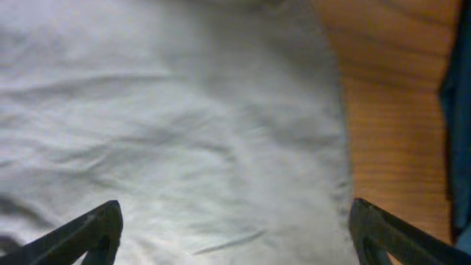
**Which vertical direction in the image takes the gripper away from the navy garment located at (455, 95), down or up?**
down

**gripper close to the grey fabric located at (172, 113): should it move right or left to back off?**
right

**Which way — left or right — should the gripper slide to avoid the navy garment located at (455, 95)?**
left

